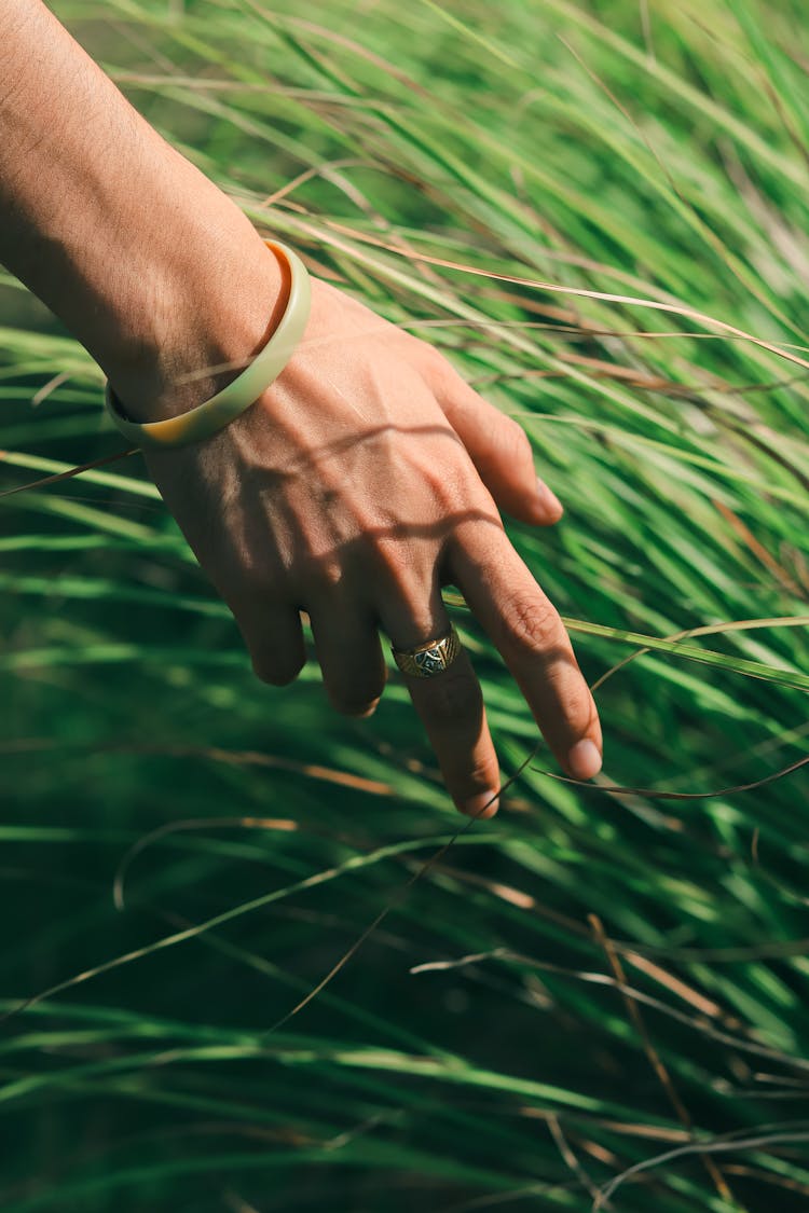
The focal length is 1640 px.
Q: Could you estimate how much farther the spot at (x=629, y=592) is from the camera than the spot at (x=324, y=311)? Tell me briefly.
A: It's 108 mm deeper.
Q: what depth is the bangle bracelet near (x=241, y=386) at
Tell me briefly.
A: Maybe 456 mm.
Q: camera to the spot at (x=21, y=153) distance pls
Tell me briefly.
A: Estimated at 443 mm.
Q: Estimate depth: the spot at (x=566, y=719). Tell me briefly.
A: Close to 471 mm.
